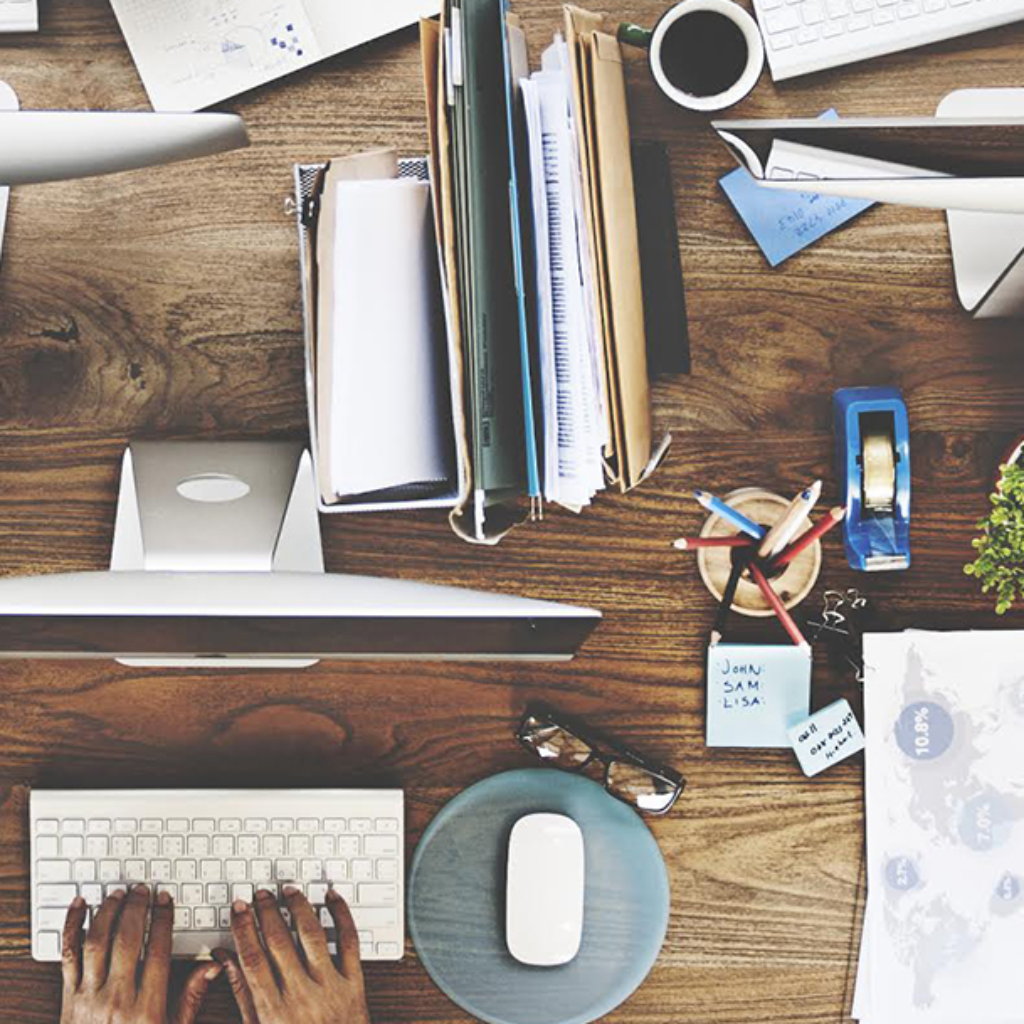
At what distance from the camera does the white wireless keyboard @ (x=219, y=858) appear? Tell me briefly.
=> That's 4.6 ft.
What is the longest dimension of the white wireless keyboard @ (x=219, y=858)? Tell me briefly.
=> I make the white wireless keyboard @ (x=219, y=858) about 0.9 ft.
